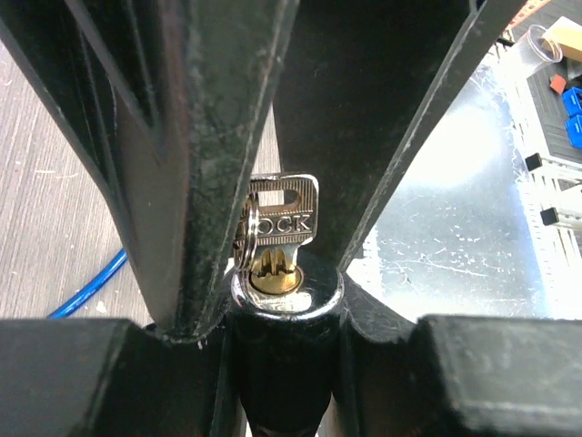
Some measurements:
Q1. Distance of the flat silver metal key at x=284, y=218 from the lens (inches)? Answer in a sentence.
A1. The distance from the camera to the flat silver metal key at x=284, y=218 is 2.8 inches.

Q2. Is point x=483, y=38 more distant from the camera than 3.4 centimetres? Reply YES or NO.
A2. YES

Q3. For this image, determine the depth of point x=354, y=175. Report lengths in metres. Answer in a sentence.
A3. The distance from the camera to point x=354, y=175 is 0.082 metres.

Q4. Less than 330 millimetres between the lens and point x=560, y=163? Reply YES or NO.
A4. NO

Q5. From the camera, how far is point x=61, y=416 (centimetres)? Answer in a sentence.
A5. Point x=61, y=416 sits 3.0 centimetres from the camera.

